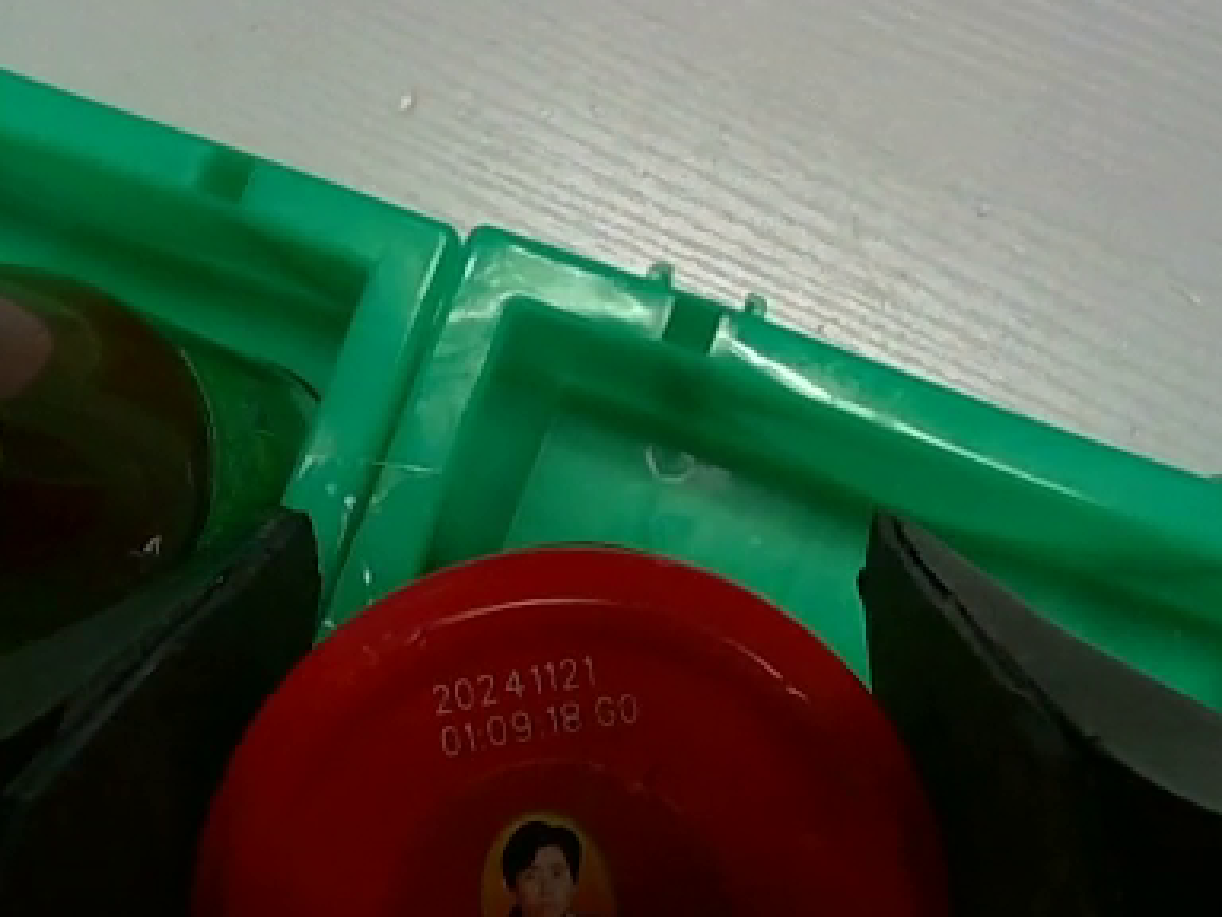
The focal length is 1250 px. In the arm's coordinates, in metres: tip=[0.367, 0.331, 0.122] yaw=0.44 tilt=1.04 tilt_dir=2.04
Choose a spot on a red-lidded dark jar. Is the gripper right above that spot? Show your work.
Red-lidded dark jar: at (564, 902)
Spot straight below the gripper: (591, 546)
Gap right in the picture ≈ 0.003 m
Gap up in the picture ≈ -0.029 m
Picture right, in the arm's axes = (cos(yaw), sin(yaw)) = (cos(0.44), sin(0.44)) = (0.905, 0.426)
Picture up, in the arm's axes = (-sin(yaw), cos(yaw)) = (-0.426, 0.905)
Move = gap right * picture right + gap up * picture up = 0.003 * (0.905, 0.426) + (-0.029) * (-0.426, 0.905) = (0.015, -0.025) m
Goal = tip + move = (0.367, 0.331) + (0.015, -0.025) = (0.382, 0.306) m
Length of the move = sqrt(0.015^2 + (-0.025)^2) = 0.029 m
Lined up (within 0.02 m)? 0.029 >= 0.02, so no
